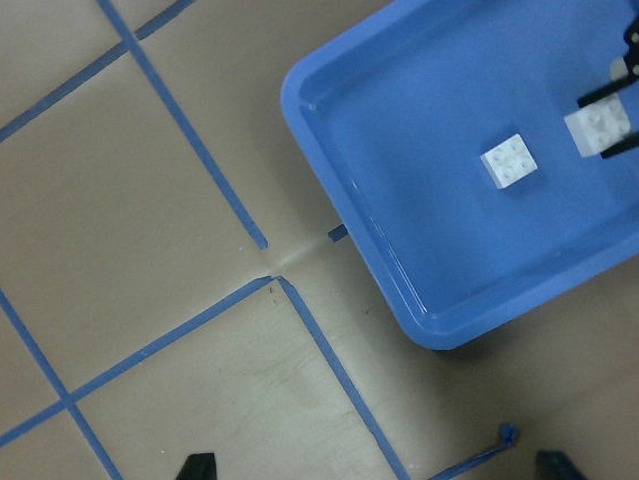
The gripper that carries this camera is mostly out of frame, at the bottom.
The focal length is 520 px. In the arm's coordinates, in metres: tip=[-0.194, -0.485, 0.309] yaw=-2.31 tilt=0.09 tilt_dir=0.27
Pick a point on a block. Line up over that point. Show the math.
Block: pixel (508, 162)
Spot straight below the gripper: (377, 312)
Error right in the image ≈ 0.112 m
Error up in the image ≈ 0.132 m
Image right, in the arm's axes = (cos(yaw), sin(yaw)) = (cos(-2.31), sin(-2.31)) = (-0.674, -0.739)
Image up, in the arm's axes = (-sin(yaw), cos(yaw)) = (0.739, -0.674)
Move = error right × image right + error up × image up = 0.112 × (-0.674, -0.739) + 0.132 × (0.739, -0.674) = (0.022, -0.172) m
New position = tip + move = (-0.194, -0.485) + (0.022, -0.172) = (-0.172, -0.657) m
Distance to move = √(0.022² + (-0.172)²) = 0.173 m
Lined up before moving (within 0.02 m)? 0.173 ≥ 0.02, so no
